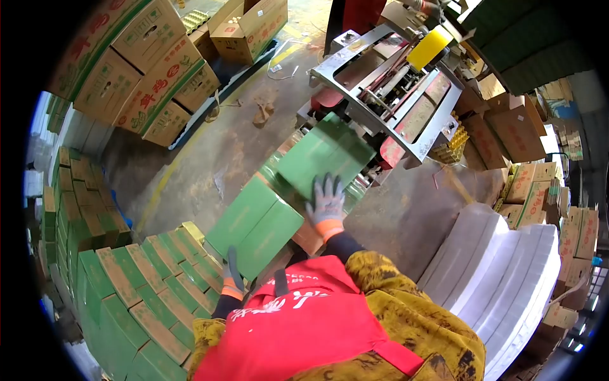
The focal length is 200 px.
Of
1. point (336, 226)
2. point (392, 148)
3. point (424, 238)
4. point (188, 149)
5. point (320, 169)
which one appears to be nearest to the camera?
point (336, 226)

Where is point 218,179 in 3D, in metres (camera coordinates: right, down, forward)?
(-0.767, -0.118, 1.272)

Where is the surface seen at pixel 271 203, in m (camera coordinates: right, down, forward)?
(-0.148, 0.023, 0.535)

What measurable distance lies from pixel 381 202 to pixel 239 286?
1203 millimetres

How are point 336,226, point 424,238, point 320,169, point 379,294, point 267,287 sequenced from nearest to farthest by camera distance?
point 379,294 < point 267,287 < point 336,226 < point 320,169 < point 424,238

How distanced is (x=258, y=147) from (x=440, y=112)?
3.768 ft

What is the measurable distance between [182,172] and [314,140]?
126.5 centimetres

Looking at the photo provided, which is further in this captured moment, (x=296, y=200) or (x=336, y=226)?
(x=296, y=200)

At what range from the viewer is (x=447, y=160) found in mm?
1486

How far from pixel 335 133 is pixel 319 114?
0.466 ft

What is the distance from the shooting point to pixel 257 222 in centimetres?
52.3

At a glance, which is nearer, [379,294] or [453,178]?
[379,294]

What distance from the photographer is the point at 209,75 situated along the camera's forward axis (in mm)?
967

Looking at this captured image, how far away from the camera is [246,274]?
1.628 ft

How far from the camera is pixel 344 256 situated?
44.9cm

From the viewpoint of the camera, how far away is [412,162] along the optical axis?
21.44 inches

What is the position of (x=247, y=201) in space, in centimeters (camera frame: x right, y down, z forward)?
(-22.0, 1.8, 52.9)

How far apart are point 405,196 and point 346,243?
1155 mm

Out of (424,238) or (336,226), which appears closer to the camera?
(336,226)

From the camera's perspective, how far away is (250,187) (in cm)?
53.9

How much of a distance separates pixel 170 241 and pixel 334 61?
116.6 centimetres

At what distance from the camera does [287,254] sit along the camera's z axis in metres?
1.315

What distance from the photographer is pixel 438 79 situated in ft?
2.274
